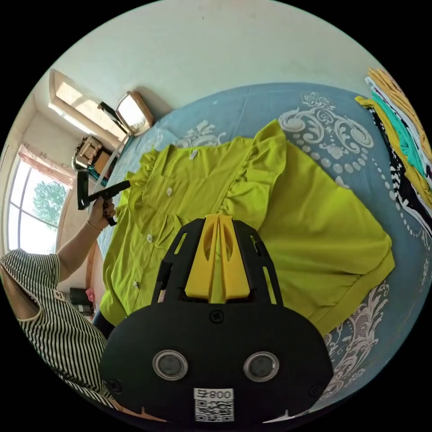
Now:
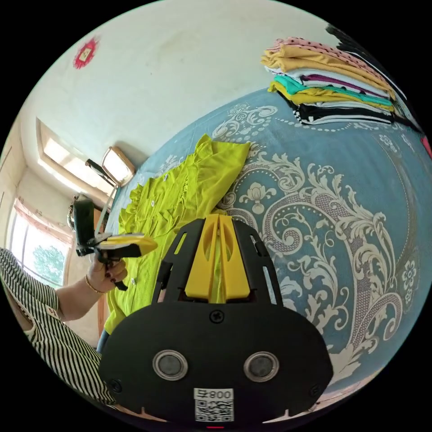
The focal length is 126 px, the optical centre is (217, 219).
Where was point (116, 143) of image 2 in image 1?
[137, 88]
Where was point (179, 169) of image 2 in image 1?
[218, 154]
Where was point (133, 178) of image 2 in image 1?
[149, 130]
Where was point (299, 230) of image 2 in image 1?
[331, 339]
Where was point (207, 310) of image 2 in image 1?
on the gripper
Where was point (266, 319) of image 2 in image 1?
on the gripper
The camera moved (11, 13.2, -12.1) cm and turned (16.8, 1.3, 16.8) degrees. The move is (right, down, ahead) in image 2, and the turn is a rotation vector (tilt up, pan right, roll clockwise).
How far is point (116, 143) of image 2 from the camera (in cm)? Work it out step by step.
In image 1: (137, 88)
Lens distortion: too large to triangulate
Depth by eye ≈ 84.9 cm
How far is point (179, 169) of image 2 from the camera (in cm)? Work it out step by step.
In image 1: (218, 154)
Lens distortion: too large to triangulate
Depth by eye ≈ 47.0 cm
